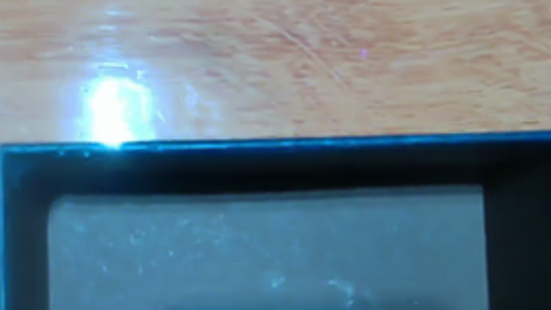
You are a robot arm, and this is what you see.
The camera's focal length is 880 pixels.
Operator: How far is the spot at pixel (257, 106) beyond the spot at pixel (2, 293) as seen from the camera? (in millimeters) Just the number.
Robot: 91
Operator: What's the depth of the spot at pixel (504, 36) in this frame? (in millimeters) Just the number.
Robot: 315
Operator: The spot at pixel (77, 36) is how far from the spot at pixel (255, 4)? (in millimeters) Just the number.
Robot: 61
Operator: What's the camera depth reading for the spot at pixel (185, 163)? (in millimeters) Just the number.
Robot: 238
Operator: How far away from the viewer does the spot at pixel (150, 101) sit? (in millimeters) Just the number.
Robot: 295
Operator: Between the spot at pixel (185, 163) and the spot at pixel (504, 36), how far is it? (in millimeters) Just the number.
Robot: 133
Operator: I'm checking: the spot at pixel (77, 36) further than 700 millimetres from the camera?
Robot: No
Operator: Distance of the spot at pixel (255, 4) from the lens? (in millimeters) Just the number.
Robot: 304
